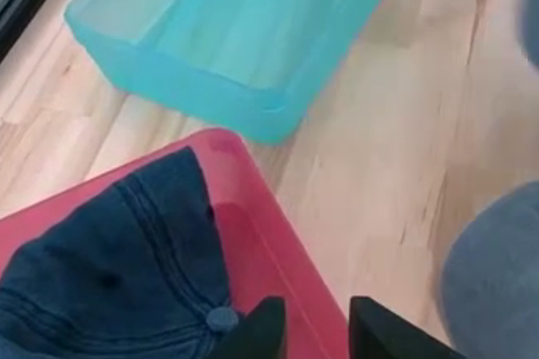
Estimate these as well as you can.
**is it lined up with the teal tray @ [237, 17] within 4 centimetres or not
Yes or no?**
no

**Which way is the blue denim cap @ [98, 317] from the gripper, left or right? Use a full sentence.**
To line up with the blue denim cap @ [98, 317], the gripper must shift left.

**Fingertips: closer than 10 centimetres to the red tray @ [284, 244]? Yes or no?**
no

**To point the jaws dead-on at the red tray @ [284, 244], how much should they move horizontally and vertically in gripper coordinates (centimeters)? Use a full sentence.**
The in-plane displacement from the gripper axis to the red tray @ [284, 244] amounts to 0.3 centimetres left and 5.7 centimetres down.

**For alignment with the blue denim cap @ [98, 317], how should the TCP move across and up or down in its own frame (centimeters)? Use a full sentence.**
In the end effector's frame, pointing the fingers straight at the blue denim cap @ [98, 317] calls for a shift of 9.7 centimetres left and 7.3 centimetres down.

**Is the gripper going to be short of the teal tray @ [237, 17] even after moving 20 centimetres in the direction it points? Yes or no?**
yes

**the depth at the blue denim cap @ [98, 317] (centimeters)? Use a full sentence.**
Along the camera's viewing axis, the blue denim cap @ [98, 317] is 25.9 centimetres out.

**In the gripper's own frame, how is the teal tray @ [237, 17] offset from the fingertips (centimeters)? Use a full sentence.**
The TCP reaches the teal tray @ [237, 17] after a tool-frame translation of 4.2 centimetres left, 7.6 centimetres up and 39.7 centimetres forward.

